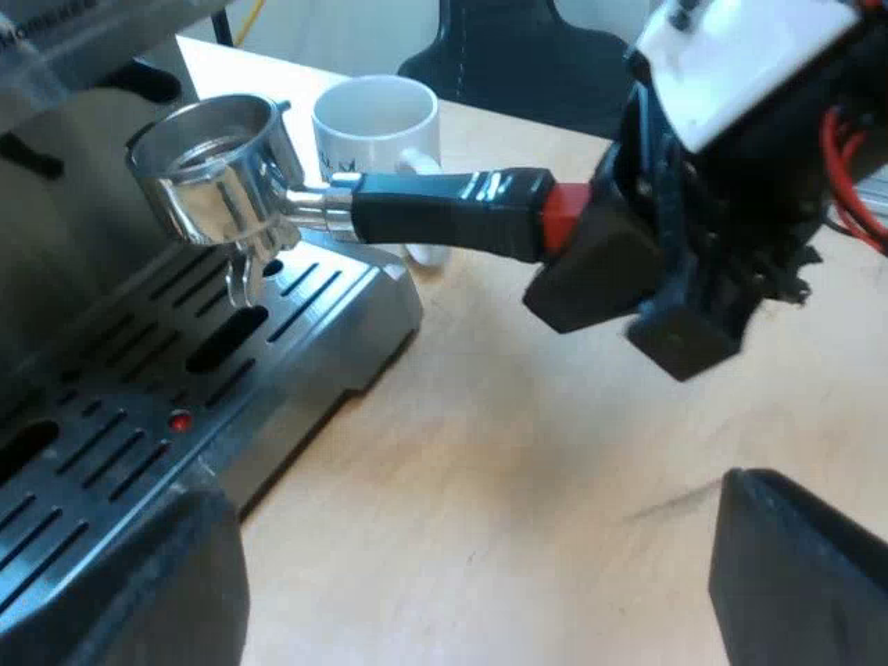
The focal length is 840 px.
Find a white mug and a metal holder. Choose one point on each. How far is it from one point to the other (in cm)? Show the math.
White mug: at (378, 122), depth ≈ 57.4 cm
Metal holder: at (222, 167), depth ≈ 32.3 cm
Difference in the image plane ≈ 9.3 cm
Depth difference = 57.4 - 32.3 = 25.1 cm
Distance = √(difference in the image plane² + depth difference²) = √(9.3² + 25.1²) = 26.8 cm
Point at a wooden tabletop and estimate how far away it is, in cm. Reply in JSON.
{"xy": [555, 443], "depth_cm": 45.5}
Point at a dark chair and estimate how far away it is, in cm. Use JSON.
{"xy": [527, 57], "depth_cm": 120.4}
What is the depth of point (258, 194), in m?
0.34
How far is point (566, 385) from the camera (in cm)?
48.6
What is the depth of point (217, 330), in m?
0.44
